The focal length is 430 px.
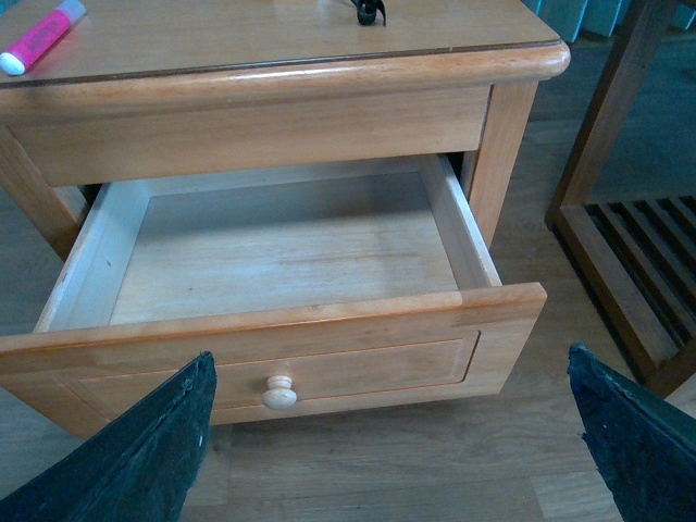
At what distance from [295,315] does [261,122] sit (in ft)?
0.536

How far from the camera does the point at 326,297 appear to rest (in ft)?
1.407

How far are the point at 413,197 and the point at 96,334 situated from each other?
0.361 m

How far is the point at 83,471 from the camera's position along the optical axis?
6.2cm

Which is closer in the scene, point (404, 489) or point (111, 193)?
point (111, 193)

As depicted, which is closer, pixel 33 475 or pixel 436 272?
pixel 436 272

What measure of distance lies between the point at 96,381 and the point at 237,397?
0.101m

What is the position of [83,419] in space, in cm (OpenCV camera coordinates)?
(-21.5, 12.4, 34.7)

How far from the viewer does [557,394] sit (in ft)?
2.147

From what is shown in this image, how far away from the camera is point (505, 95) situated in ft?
1.133

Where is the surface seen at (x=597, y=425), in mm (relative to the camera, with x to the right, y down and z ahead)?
(51, 33, 89)

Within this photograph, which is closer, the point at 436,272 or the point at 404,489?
the point at 436,272

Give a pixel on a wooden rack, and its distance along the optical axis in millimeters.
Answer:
(631, 228), 803 millimeters

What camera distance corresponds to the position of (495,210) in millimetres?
444

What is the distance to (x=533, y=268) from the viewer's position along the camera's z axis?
813 millimetres

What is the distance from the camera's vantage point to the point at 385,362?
32.2 cm

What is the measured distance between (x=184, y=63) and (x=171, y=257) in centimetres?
22.2

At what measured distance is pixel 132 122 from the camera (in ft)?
1.090
